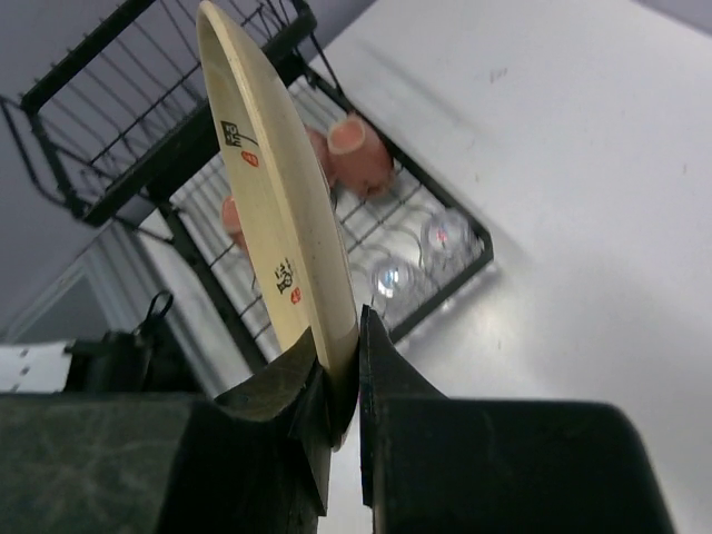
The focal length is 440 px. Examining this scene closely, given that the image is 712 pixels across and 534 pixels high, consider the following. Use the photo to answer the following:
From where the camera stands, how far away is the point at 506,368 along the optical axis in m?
0.453

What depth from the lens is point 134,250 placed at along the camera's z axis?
0.669 m

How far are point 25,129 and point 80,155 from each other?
0.071 metres

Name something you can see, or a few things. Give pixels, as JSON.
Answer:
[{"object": "rack", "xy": [167, 167]}, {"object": "plate", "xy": [273, 200]}]

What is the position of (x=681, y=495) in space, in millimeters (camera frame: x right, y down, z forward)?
(276, 201, 376)

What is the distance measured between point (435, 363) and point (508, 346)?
80mm

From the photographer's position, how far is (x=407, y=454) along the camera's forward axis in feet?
0.102

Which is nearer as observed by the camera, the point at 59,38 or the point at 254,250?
the point at 254,250

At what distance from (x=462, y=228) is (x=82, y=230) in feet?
1.951

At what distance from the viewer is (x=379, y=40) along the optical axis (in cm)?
64.9

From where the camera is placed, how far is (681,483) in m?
0.379

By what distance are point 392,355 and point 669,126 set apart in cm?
53.0

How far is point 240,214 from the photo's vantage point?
214 mm

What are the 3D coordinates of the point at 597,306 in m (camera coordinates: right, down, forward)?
(0.239, 0.043, 0.444)

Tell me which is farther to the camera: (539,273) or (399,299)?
(539,273)

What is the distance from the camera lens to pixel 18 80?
0.496m

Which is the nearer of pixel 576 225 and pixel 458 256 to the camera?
pixel 458 256

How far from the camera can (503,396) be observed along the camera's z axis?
1.465ft
